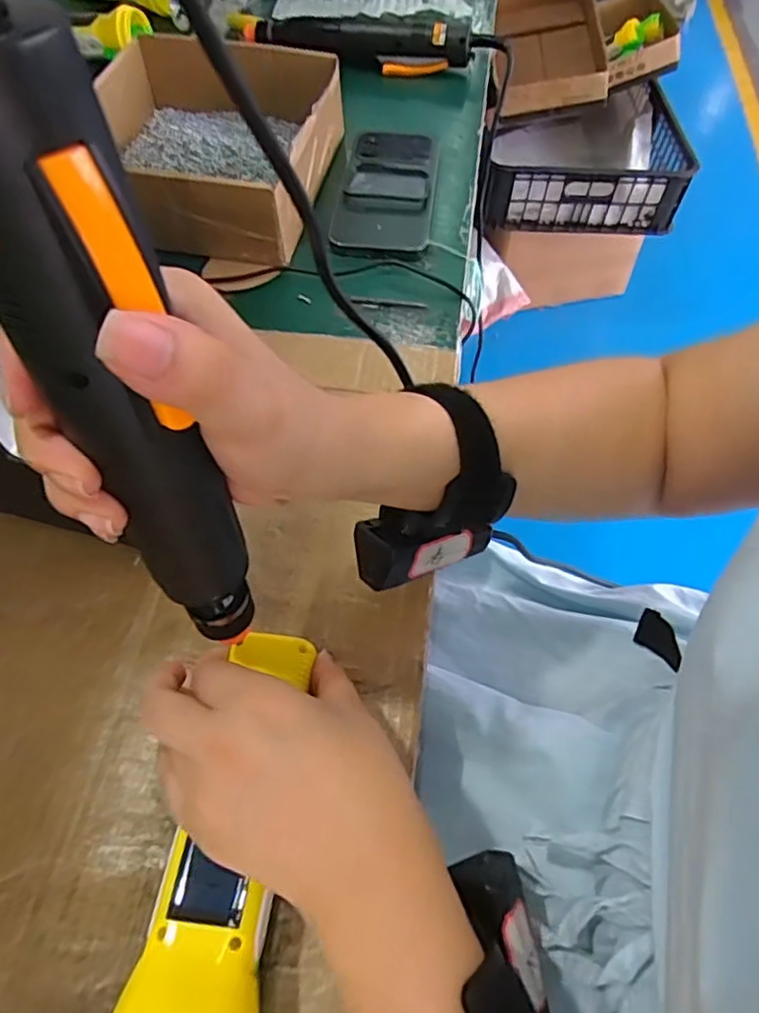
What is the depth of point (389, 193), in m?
0.54
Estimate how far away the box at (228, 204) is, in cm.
53.4
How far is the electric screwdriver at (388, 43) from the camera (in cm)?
65.3
